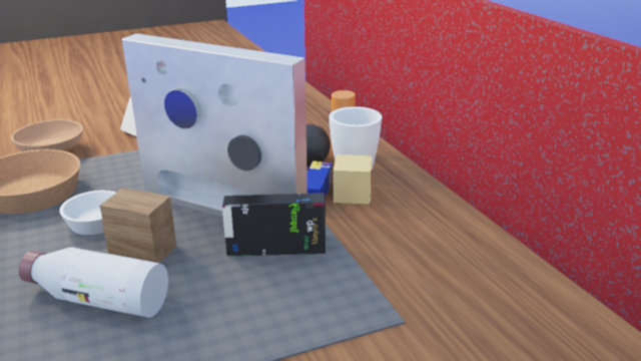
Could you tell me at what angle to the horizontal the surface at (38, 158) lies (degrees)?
roughly 71 deg
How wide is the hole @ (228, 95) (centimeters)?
roughly 2.6 centimetres
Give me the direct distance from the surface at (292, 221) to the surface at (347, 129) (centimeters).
roughly 17.9 centimetres
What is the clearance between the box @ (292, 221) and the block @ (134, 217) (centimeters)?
roughly 5.6 centimetres
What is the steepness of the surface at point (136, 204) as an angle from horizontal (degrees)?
roughly 0 deg
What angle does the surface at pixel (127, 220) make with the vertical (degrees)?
roughly 0 deg
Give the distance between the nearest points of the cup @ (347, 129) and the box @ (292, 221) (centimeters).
roughly 14.6 centimetres
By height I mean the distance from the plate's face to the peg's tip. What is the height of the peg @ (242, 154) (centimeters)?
roughly 0.7 centimetres
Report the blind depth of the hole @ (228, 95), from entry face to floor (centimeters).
roughly 1.1 centimetres
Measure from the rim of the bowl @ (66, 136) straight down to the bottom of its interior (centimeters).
roughly 2.3 centimetres
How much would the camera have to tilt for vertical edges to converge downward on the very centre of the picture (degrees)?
roughly 63 deg
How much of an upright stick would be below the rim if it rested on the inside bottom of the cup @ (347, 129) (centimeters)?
roughly 7.6 centimetres
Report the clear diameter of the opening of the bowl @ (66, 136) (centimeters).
roughly 9.0 centimetres
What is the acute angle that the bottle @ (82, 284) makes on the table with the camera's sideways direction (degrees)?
roughly 17 deg
